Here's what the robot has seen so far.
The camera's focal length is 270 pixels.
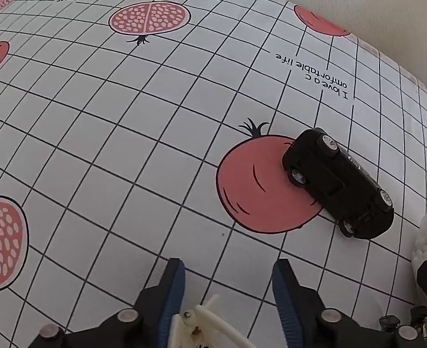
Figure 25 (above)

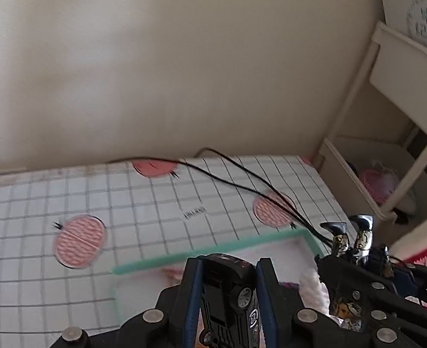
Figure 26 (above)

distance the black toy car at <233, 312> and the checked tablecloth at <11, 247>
10.9 inches
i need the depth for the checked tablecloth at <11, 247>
9.2 inches
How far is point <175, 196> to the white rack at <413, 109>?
15.1 inches
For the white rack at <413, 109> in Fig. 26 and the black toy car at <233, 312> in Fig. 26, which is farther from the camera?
The white rack
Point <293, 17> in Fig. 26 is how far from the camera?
13.6 inches
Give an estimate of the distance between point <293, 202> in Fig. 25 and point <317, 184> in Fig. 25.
0.7 inches
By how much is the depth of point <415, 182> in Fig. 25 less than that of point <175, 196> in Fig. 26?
6.7 inches
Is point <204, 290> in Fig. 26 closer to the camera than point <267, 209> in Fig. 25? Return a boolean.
True
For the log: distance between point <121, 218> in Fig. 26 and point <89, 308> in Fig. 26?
4.6 inches
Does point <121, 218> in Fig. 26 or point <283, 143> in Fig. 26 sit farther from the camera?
Point <283, 143> in Fig. 26
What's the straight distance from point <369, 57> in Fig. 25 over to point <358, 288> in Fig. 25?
8.9 inches
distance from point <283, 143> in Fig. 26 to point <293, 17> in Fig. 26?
10.0 inches
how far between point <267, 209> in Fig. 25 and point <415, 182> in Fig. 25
5.4 inches
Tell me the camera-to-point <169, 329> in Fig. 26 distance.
2.8 inches
